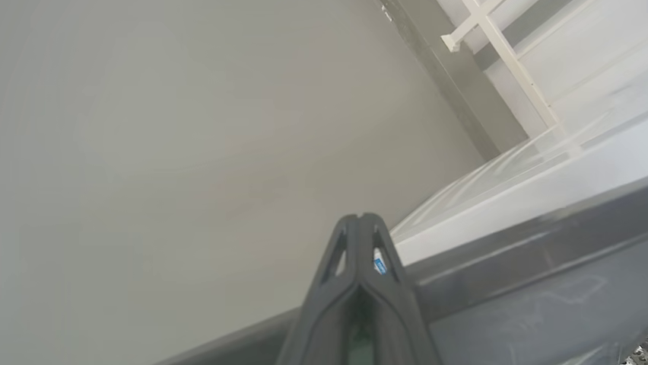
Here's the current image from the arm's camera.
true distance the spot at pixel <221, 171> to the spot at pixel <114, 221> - 21 centimeters
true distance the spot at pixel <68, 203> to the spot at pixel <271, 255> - 34 centimeters
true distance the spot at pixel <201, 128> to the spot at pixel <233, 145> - 7 centimeters
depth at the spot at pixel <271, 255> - 76 centimeters
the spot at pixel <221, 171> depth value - 77 centimeters
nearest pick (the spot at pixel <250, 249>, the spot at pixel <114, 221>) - The spot at pixel <114, 221>
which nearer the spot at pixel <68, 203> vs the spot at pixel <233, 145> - The spot at pixel <68, 203>
